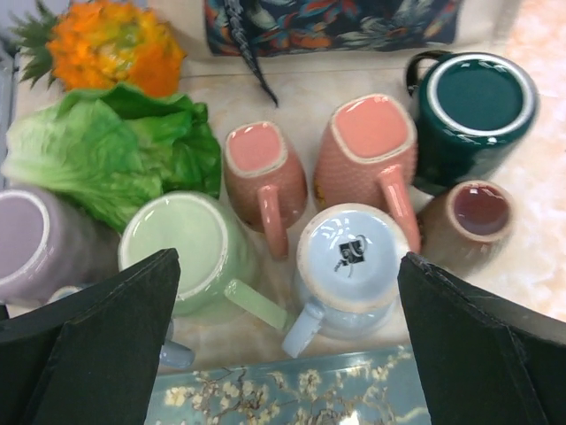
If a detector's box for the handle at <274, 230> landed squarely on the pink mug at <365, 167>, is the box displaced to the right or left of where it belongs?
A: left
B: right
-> B: right
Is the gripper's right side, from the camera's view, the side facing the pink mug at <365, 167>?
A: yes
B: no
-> A: yes
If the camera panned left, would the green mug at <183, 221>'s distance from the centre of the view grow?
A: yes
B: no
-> B: no
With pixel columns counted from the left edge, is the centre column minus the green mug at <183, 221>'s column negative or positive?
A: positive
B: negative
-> A: positive
